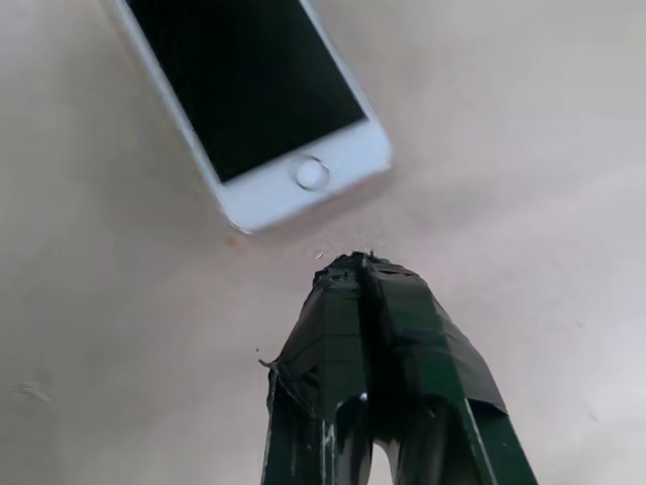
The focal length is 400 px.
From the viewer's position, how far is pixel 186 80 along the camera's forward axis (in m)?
0.117

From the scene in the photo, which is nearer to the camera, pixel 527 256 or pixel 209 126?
pixel 209 126

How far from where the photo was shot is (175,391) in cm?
11.2

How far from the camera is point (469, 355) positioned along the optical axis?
0.064 m

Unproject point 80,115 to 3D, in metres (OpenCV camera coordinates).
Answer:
(-0.069, -0.037, 0.114)

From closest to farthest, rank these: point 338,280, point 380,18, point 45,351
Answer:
point 338,280, point 45,351, point 380,18

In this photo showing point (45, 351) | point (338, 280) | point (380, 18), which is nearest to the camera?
point (338, 280)

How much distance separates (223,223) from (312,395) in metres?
0.073

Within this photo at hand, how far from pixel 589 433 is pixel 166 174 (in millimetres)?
167

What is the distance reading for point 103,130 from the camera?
0.375 feet

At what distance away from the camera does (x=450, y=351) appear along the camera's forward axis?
0.204 ft

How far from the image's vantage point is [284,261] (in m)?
0.122

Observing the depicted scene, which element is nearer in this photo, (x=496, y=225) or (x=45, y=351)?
(x=45, y=351)

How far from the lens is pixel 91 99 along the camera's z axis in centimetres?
11.5

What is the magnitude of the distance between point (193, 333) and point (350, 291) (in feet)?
0.193

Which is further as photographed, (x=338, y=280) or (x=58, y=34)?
(x=58, y=34)

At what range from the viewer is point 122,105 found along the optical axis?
11.5 centimetres

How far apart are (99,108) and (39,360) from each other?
0.240ft

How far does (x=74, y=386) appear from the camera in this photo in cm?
10.9

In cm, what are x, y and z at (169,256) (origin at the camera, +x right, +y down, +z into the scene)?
(-4.3, 0.4, 11.5)

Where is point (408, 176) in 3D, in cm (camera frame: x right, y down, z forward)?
(3.0, -2.2, 13.3)

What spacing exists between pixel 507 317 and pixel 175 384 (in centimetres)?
11.0

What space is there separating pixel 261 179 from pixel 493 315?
0.090m
